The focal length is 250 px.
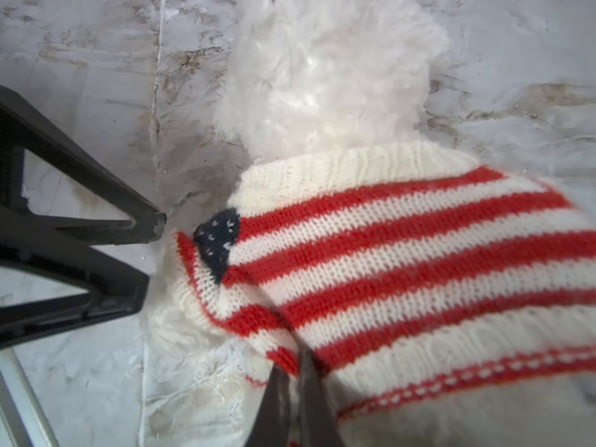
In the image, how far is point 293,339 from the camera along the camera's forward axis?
87 millimetres

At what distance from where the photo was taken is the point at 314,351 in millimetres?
83

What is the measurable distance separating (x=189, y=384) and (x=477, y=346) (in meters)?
0.155

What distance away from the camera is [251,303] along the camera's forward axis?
90mm

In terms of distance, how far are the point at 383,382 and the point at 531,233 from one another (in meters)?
0.060

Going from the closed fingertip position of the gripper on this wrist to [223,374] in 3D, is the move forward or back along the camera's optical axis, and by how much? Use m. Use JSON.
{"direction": "forward", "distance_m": 0.058}

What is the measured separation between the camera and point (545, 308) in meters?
0.069

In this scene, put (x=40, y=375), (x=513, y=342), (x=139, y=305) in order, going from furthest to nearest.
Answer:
(x=40, y=375)
(x=139, y=305)
(x=513, y=342)

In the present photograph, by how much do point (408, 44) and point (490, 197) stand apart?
66 mm

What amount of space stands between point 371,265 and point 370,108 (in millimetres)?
57

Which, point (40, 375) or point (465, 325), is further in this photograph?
point (40, 375)

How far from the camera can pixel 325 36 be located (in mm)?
96

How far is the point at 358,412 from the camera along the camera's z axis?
7.6cm

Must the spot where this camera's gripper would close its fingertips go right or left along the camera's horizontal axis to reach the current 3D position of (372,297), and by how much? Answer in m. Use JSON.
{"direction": "right", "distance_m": 0.025}

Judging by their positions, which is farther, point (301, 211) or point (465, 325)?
point (301, 211)

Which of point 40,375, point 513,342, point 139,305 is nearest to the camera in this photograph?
point 513,342

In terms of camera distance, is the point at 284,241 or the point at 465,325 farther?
the point at 284,241

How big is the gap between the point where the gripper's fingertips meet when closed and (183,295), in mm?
47

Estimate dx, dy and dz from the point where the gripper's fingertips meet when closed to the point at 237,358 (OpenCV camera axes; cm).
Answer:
(-3.4, 2.8, 6.0)

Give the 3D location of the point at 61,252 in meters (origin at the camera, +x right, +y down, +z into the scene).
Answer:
(-0.069, 0.008, 0.072)

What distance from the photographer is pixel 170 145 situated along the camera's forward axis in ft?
0.700

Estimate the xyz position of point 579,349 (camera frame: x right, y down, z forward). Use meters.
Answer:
(0.070, 0.029, 0.065)

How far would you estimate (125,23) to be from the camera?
276mm

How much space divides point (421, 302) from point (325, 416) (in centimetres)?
3.9

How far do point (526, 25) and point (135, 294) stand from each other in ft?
1.059

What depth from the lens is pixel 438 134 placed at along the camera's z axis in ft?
0.611

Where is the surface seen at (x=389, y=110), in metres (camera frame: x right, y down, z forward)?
(0.036, -0.042, 0.099)
